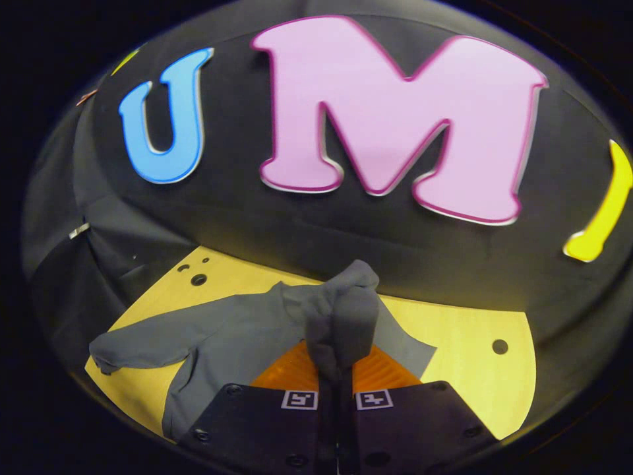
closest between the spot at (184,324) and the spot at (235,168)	The spot at (235,168).
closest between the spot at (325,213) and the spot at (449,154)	The spot at (449,154).
